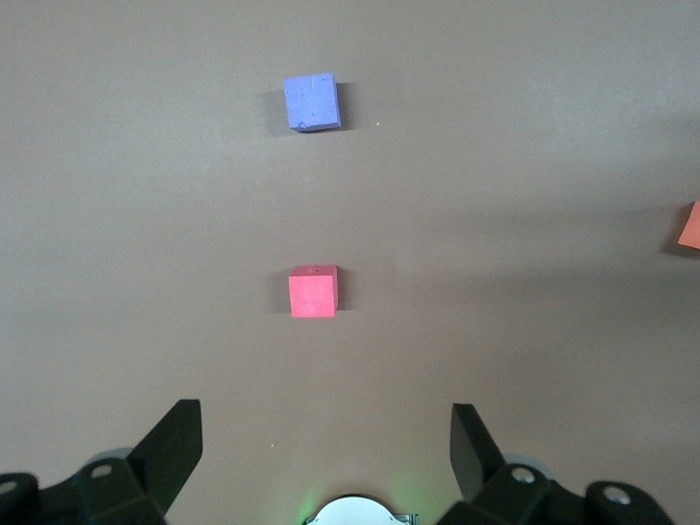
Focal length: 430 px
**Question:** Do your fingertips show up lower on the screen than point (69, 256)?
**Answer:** Yes.

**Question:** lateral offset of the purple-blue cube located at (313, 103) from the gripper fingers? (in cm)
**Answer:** Left 4.0 centimeters.

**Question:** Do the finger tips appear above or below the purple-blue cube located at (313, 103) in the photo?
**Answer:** Below.

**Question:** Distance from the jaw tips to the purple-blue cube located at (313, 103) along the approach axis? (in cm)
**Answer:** Around 37.6 centimeters.

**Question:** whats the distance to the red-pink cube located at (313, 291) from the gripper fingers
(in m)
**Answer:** Around 0.414 meters.

